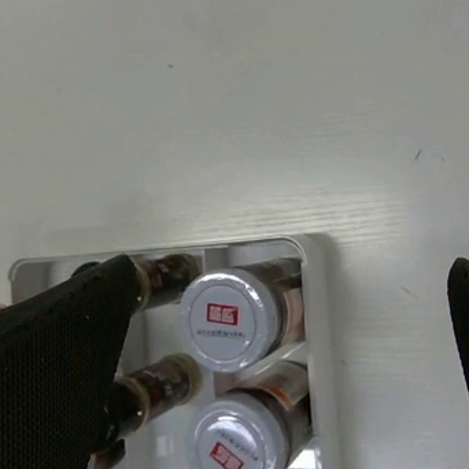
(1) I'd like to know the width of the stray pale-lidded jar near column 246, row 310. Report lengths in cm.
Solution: Around 5.6 centimeters
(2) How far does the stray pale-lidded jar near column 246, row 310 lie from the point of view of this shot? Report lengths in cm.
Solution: Around 31.2 centimeters
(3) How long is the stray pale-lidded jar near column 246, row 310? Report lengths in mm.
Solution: Around 79 millimeters
